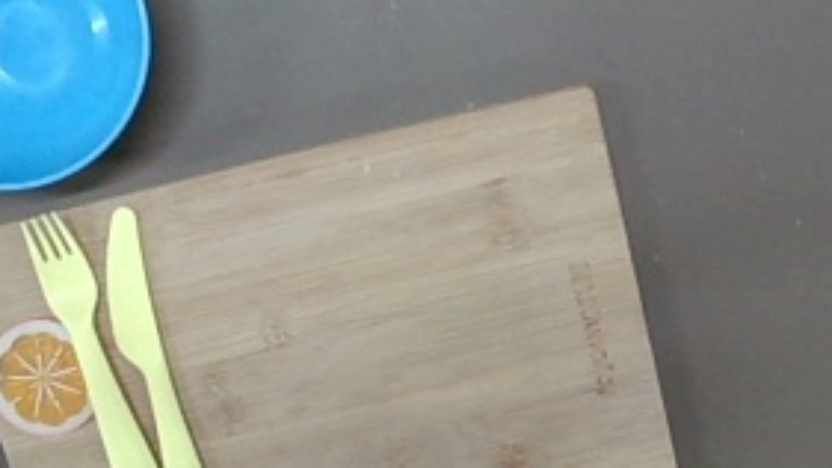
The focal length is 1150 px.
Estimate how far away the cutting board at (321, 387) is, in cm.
57.1
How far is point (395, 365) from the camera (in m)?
0.568
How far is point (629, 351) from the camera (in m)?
0.570
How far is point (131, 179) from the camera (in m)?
0.566
